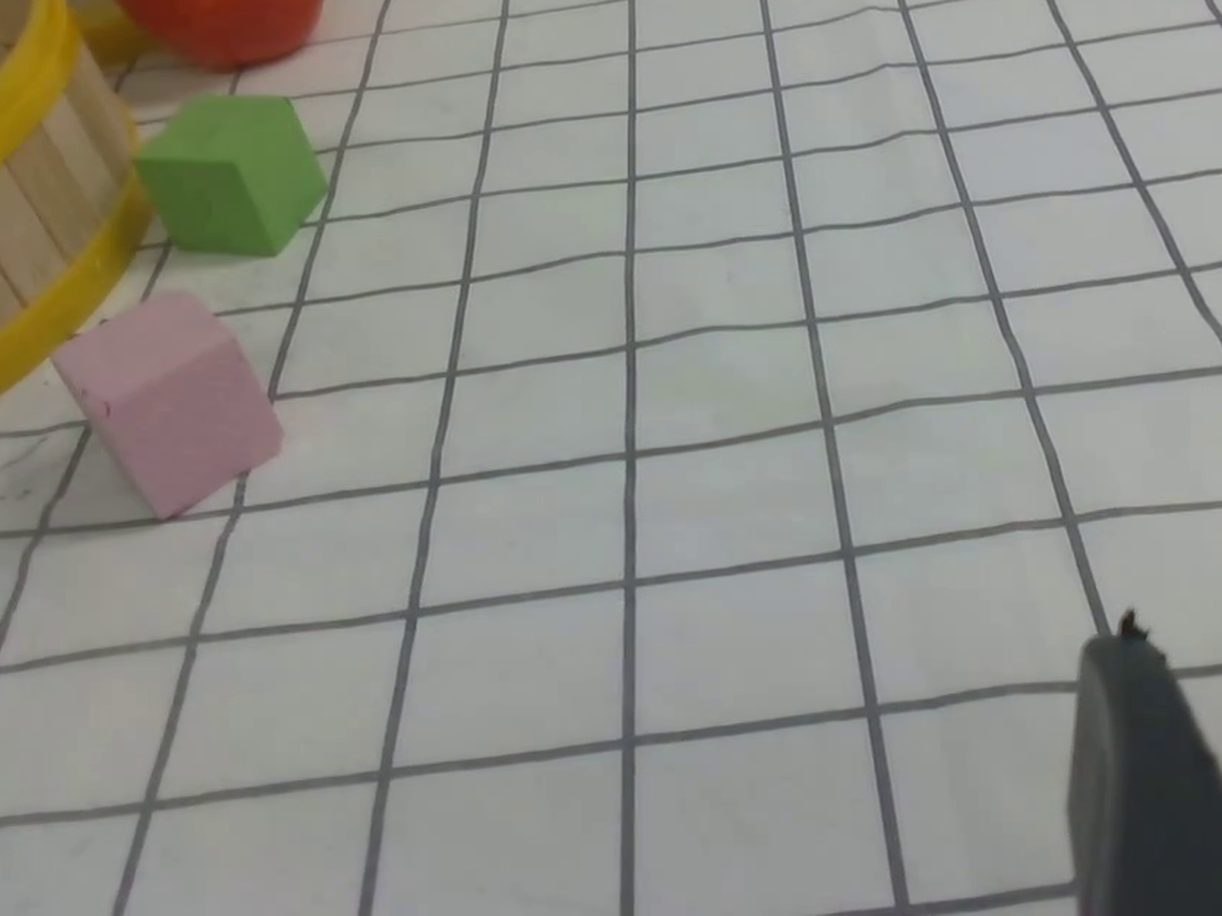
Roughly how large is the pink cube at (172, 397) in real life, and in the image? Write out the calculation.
Actual span ~ 4.6 cm
Edges: (122, 314), (224, 483)
Apparent span = sqrt((224 - 122)**2 + (483 - 314)**2) = 197 px
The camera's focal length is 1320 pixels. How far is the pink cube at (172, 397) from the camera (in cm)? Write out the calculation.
Depth = focal length * actual span / apparent span = 1320 * 4.6 / 197 = 30.8 cm
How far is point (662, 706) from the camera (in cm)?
26.2
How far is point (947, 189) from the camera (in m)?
0.373
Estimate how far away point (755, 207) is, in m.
0.380
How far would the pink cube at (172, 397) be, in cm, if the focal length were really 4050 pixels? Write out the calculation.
Depth = focal length * actual span / apparent span = 4050 * 4.6 / 197 = 94.6 cm
